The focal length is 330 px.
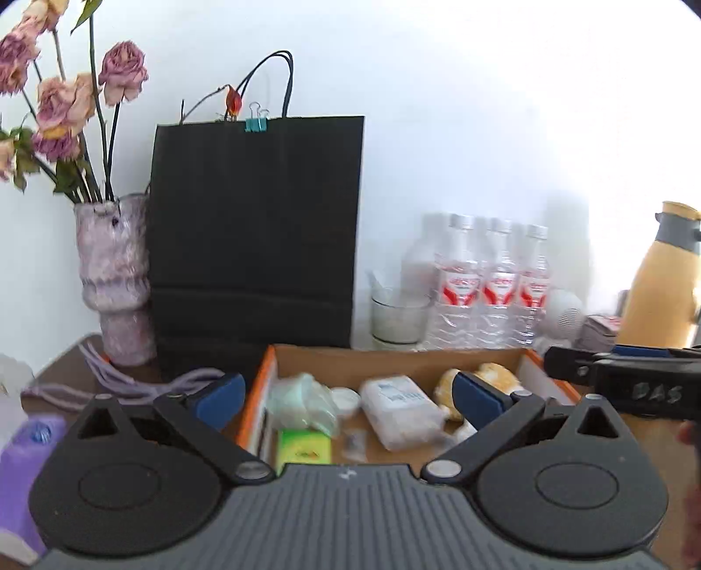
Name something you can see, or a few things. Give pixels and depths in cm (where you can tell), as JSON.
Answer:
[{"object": "yellow-and-white plush toy", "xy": [500, 378], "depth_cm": 34.0}, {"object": "pale green bag", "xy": [305, 401], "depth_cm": 30.3}, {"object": "clear plastic tub", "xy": [401, 410]}, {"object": "green packet", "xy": [305, 447], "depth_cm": 27.9}, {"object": "purple cable", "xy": [132, 382]}, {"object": "small round white lid", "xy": [346, 399], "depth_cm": 35.8}]

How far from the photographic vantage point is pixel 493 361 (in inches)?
15.01

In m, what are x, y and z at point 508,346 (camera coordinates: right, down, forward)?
(0.246, 0.080, 0.463)

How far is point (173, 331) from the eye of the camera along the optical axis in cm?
36.9

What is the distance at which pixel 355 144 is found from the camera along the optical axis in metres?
0.305

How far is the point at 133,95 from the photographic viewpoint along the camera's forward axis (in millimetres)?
250

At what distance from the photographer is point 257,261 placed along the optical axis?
1.138 feet

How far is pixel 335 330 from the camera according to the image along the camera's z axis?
370 mm

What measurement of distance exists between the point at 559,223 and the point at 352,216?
36.5cm

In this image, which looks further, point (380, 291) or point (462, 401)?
point (380, 291)

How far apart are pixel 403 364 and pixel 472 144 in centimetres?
31.9

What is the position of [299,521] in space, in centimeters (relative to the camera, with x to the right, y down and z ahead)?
(-0.9, 3.8, 4.5)

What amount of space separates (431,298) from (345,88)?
1.036ft

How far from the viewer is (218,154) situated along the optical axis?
0.316 meters

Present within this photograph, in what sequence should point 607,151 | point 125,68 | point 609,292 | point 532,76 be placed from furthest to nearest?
point 609,292 > point 607,151 > point 532,76 > point 125,68

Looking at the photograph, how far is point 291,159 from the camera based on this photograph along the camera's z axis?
31.7 centimetres

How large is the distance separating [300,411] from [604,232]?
1.907 ft

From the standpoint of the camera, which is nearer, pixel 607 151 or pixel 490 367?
pixel 490 367
